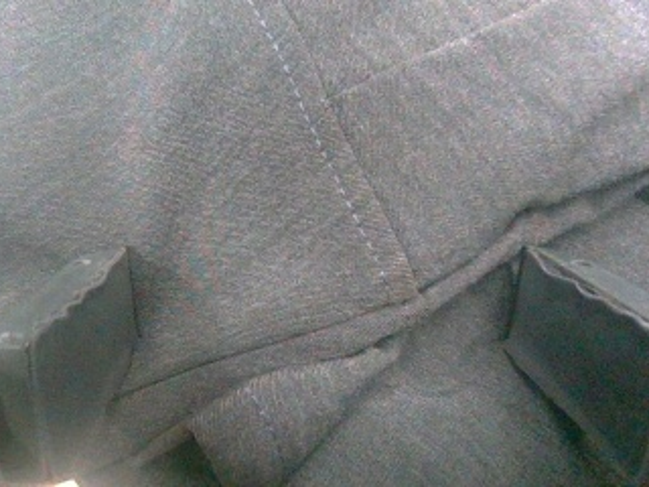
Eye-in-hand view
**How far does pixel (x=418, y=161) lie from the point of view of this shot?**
approx. 9.9 cm

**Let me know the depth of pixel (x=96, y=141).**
approx. 10.5 cm

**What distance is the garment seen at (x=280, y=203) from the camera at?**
approx. 9.7 cm

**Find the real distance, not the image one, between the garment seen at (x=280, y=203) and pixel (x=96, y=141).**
approx. 5.1 cm

